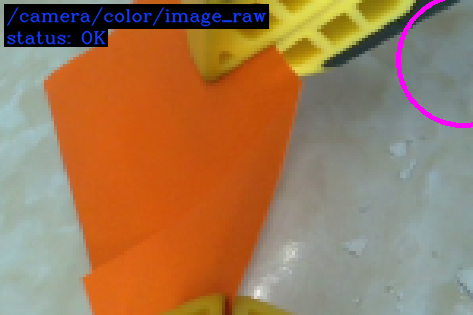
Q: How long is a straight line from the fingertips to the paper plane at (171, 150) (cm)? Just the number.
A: 5.8
